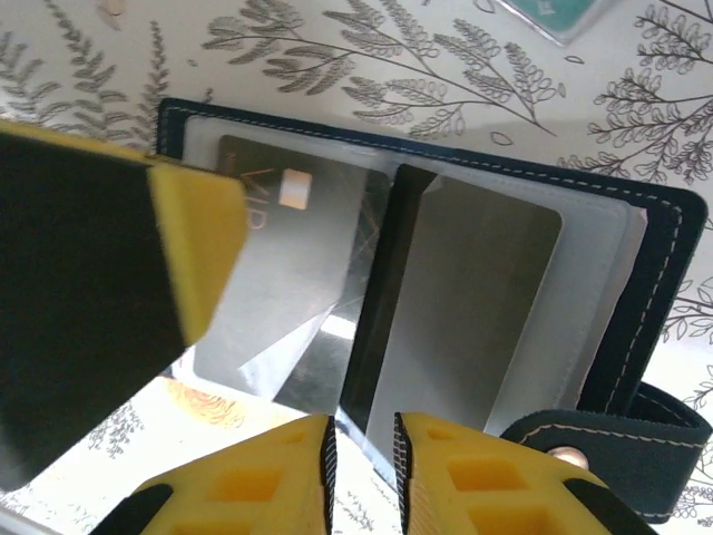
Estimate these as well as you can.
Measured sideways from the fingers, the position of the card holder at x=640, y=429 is 5 cm to the right.
